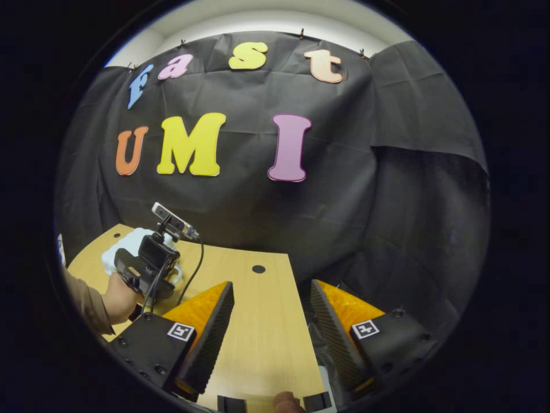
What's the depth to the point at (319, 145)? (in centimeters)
Approx. 71.1 centimeters.
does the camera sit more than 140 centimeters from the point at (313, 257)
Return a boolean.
False
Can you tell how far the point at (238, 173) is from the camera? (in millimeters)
Approx. 724 millimeters.
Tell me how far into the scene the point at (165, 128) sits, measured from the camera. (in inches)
Approx. 26.9 inches.
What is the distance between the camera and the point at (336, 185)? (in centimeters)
Approx. 78.2 centimeters.
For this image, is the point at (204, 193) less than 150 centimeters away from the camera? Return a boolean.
True
